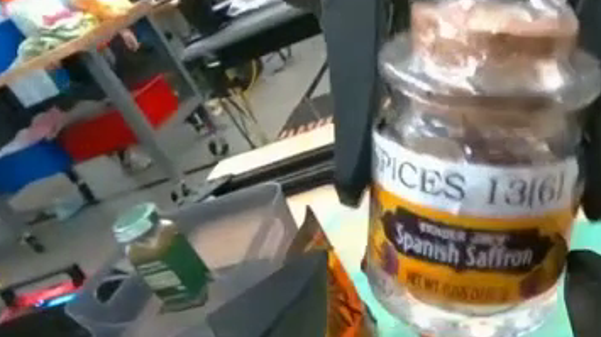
<question>What's the distance from my viewpoint to the spot at pixel (x=31, y=188)?
a: 446.5 cm
b: 65.8 cm
c: 235.9 cm
d: 124.6 cm</question>
<answer>a</answer>
<question>Where along the depth axis is the spot at pixel (x=190, y=149), counting from the camera?
a: 1626.0 cm
b: 375.7 cm
c: 781.6 cm
d: 3382.5 cm</question>
<answer>b</answer>
<question>What is the distance between the camera and the spot at pixel (x=459, y=193)?
a: 8.4 cm
b: 5.3 cm</question>
<answer>a</answer>
<question>Could you estimate how far the spot at pixel (x=198, y=38) is from the camera?
a: 109.7 cm
b: 51.5 cm</question>
<answer>a</answer>
<question>From the camera's point of view, is the spot at pixel (x=459, y=327) or the spot at pixel (x=146, y=258) farther away?
a: the spot at pixel (x=459, y=327)
b: the spot at pixel (x=146, y=258)</question>
<answer>b</answer>
<question>Give the depth of the spot at pixel (x=551, y=78) relative to the camera.
a: 2.7 cm
b: 7.8 cm
c: 5.5 cm
d: 3.8 cm</question>
<answer>b</answer>
<question>If you measured straight from the spot at pixel (x=146, y=258) to the spot at pixel (x=459, y=193) with a ruler, what would you get?
a: 222.0 cm
b: 83.2 cm
c: 135.9 cm
d: 51.0 cm</question>
<answer>d</answer>
